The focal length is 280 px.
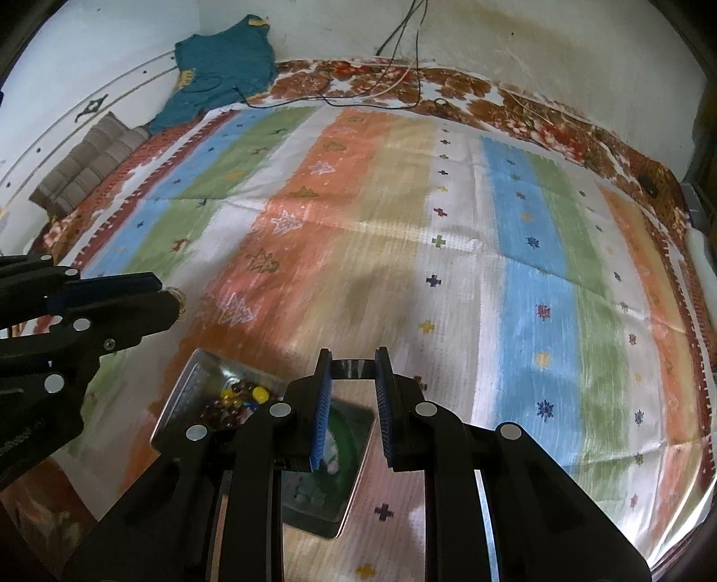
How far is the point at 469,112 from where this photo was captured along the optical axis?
0.567 metres

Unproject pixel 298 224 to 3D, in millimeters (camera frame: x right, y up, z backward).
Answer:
(-74, 85, -334)

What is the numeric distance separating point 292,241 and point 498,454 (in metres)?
0.304

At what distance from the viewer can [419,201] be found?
0.356 m

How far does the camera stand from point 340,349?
248mm

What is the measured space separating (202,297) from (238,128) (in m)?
0.465

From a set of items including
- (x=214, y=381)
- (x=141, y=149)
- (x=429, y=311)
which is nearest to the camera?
(x=214, y=381)

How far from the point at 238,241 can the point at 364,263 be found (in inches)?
6.27

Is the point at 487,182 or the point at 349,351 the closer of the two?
the point at 349,351

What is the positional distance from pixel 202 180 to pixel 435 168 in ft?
1.303

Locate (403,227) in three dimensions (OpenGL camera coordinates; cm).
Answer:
(5.7, 8.0, -32.8)

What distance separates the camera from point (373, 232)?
32.6 centimetres

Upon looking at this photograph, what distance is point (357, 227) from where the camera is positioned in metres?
0.330

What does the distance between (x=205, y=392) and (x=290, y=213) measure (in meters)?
0.243

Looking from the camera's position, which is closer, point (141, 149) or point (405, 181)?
point (405, 181)

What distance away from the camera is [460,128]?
0.512 metres

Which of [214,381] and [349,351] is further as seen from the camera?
[349,351]

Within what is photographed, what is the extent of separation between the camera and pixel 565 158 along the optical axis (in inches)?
19.78

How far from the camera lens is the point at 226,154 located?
1.453 feet

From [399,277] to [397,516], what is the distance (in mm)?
230

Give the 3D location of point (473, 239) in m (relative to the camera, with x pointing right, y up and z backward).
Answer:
(0.143, 0.066, -0.316)

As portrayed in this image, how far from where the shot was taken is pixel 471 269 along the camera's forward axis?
29.3cm

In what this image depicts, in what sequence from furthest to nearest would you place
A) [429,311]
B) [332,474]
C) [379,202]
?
[379,202], [429,311], [332,474]
